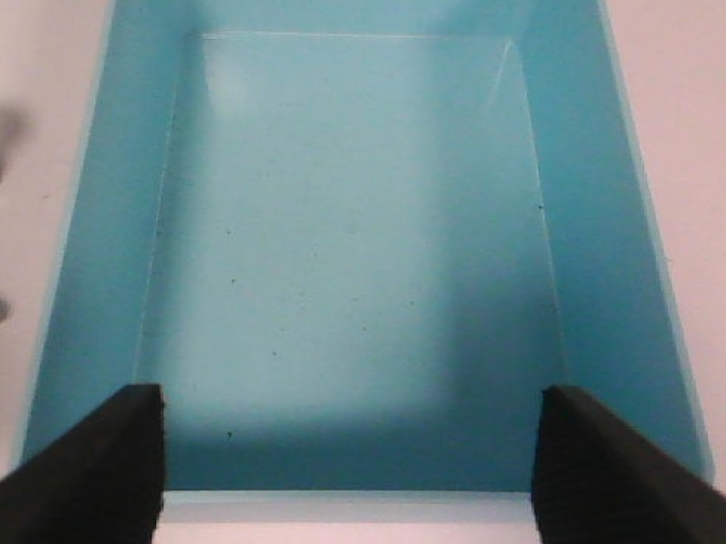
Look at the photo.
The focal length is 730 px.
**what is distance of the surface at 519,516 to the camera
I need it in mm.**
I'd estimate 335 millimetres.

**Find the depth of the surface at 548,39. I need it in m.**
0.42 metres, roughly.

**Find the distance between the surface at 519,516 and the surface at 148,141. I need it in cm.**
Around 26 centimetres, point to point.

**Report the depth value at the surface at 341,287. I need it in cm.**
38 centimetres.

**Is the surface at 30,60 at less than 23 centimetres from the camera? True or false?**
False

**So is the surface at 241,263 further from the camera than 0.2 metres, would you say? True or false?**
True

